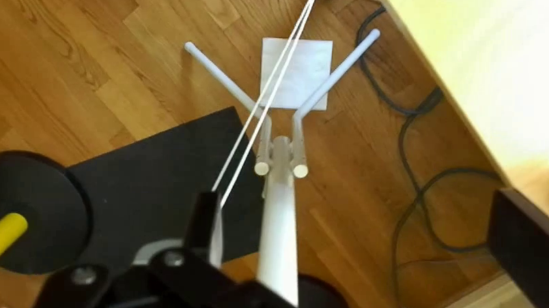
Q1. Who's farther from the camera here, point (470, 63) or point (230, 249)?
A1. Point (230, 249).

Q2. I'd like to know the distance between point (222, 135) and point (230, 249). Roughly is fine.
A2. Approximately 0.3 meters.

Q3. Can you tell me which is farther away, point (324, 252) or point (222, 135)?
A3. Point (324, 252).

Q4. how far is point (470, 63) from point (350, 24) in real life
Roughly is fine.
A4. Approximately 0.8 meters.

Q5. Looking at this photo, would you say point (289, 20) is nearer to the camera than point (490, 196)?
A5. Yep.

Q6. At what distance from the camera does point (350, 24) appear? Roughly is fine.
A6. Approximately 1.2 meters.

